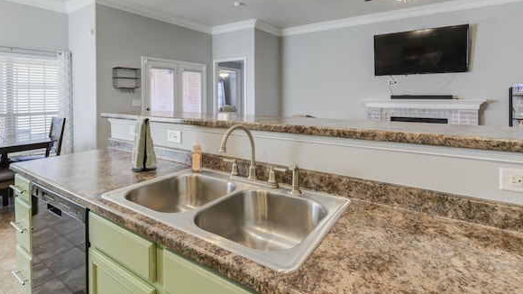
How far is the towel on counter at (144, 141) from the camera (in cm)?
166.1
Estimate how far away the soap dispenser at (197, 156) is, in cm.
164.0
